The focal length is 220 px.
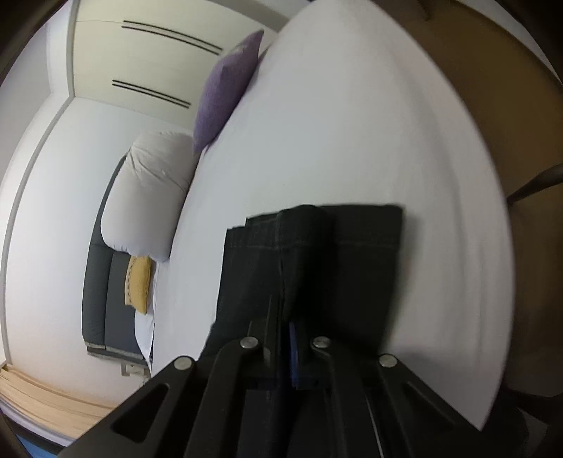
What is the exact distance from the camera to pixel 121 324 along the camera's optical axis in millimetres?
1356

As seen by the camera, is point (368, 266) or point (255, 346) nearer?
point (255, 346)

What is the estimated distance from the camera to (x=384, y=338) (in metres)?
0.091

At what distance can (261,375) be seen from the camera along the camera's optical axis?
2.48 inches

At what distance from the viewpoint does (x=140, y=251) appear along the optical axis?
0.784 m

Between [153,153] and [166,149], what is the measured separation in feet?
0.211

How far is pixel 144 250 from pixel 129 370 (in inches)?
57.75

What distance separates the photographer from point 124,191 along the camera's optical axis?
72.8 centimetres

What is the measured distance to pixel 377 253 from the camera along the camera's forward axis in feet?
0.325

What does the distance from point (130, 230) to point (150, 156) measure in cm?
32.9

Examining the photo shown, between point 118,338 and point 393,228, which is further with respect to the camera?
point 118,338

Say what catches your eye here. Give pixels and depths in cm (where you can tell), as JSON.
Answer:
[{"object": "folded leg hems", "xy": [317, 229], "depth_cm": 11.7}, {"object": "white bed", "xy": [352, 116]}]

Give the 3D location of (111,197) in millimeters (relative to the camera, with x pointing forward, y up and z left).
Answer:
(746, 205, 757)

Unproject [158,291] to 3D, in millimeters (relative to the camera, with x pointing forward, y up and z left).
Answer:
(1111, -283, 707)

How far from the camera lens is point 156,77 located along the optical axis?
4.270 feet

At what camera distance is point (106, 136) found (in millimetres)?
1458

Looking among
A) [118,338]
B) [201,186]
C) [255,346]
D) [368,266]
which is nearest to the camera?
[255,346]

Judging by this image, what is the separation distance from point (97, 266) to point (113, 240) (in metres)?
1.021
